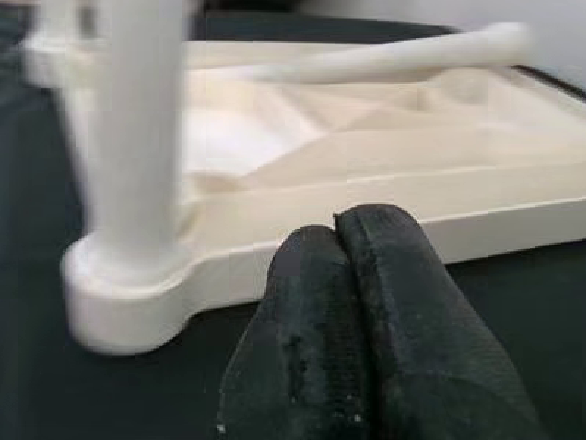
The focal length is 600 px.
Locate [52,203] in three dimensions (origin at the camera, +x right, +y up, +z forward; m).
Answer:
(-0.141, 0.010, 0.356)

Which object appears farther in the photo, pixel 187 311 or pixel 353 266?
pixel 187 311

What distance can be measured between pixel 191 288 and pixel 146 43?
4.54 inches

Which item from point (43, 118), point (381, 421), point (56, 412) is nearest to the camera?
point (381, 421)

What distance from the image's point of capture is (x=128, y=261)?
9.87 inches

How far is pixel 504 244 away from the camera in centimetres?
36.1

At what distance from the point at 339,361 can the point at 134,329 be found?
0.674 ft

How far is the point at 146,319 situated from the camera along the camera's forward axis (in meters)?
0.255

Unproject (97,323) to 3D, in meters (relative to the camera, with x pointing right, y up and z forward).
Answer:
(-0.080, -0.042, 0.251)

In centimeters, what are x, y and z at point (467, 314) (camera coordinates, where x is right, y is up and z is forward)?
(2.0, -1.1, 7.0)

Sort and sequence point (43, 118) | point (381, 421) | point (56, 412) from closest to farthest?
point (381, 421) < point (56, 412) < point (43, 118)

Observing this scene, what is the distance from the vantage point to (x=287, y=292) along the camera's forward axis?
0.239 ft

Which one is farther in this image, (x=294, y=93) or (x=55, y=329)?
(x=294, y=93)

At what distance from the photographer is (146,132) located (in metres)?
0.215

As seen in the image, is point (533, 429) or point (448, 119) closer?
point (533, 429)

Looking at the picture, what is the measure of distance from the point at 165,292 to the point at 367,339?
0.656 ft

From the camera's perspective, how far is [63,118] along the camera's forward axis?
461 mm

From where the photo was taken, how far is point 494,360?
0.065 metres

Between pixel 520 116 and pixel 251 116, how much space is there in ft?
0.856

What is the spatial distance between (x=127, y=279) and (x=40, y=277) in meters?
0.065

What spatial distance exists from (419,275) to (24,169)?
14.30 inches

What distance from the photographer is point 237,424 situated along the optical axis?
6.3cm

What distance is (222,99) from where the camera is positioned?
0.468 m
